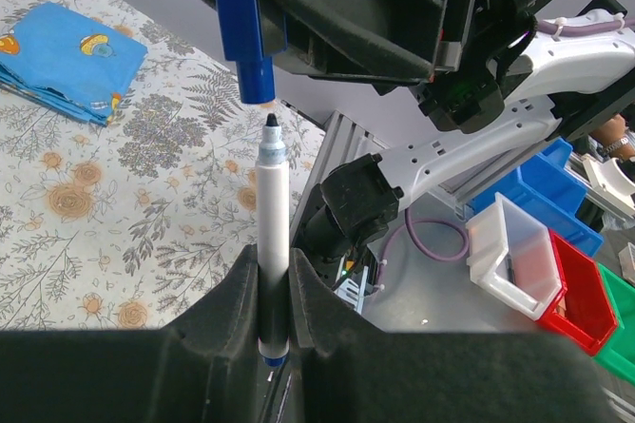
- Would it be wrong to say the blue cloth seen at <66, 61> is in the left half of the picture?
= no
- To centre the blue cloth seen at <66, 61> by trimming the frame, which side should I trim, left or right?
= right
